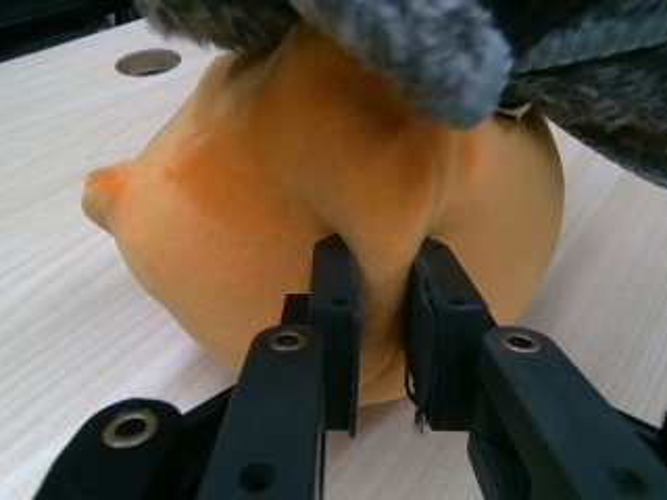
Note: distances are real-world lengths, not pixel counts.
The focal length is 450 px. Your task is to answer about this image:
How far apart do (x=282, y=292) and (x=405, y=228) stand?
0.033m

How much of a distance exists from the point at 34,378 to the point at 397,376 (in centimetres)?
14.4

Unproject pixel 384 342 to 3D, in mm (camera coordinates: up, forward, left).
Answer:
(-20, 99, -11)

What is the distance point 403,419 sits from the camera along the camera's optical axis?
160 mm

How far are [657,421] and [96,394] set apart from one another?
203 millimetres

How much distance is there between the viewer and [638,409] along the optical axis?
0.162 meters

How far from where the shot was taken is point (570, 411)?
57mm

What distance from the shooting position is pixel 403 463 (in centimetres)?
15.0

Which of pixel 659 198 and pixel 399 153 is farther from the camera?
pixel 659 198

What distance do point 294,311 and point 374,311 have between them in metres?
0.018

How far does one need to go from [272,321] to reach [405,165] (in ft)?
0.159

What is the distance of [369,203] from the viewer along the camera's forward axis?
0.094 meters

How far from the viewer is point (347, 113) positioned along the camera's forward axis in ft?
0.343

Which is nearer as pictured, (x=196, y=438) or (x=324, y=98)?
(x=196, y=438)

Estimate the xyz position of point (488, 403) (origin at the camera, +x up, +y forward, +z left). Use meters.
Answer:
(-0.025, 0.074, -0.025)

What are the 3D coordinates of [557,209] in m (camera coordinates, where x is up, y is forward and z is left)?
(0.012, 0.135, -0.068)

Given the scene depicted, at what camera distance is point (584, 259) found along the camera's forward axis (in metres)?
0.214

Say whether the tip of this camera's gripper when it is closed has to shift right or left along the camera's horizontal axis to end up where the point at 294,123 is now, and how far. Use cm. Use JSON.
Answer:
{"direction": "left", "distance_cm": 2.1}

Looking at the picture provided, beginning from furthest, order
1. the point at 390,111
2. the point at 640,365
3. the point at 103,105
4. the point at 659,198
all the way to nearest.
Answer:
the point at 103,105 > the point at 659,198 > the point at 640,365 > the point at 390,111

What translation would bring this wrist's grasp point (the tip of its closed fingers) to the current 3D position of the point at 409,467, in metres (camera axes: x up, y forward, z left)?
(-0.065, 0.036, -0.014)

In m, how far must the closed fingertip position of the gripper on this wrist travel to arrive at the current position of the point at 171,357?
0.104

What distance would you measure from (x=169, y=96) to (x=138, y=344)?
0.666 feet

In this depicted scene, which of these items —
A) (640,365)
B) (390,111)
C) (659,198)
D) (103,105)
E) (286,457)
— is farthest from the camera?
(103,105)

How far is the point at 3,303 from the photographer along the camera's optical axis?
0.195 m

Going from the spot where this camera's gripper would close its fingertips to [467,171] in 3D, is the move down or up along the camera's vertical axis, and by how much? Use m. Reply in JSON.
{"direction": "up", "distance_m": 0.029}

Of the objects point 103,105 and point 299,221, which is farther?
point 103,105

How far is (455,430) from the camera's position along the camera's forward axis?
0.273 ft
